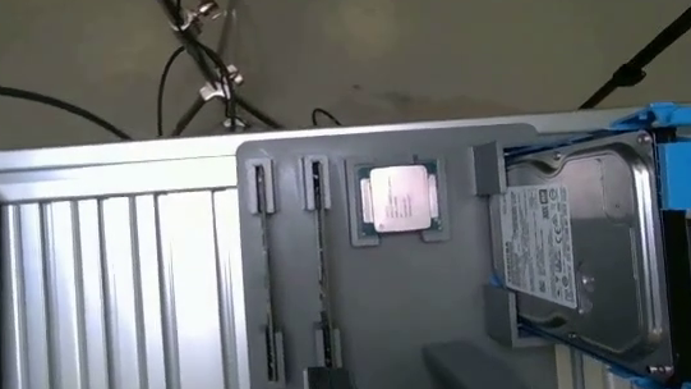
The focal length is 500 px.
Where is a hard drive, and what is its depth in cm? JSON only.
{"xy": [577, 206], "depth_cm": 23.6}
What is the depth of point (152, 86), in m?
1.213
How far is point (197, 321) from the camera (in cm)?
34.5
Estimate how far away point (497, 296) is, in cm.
31.8
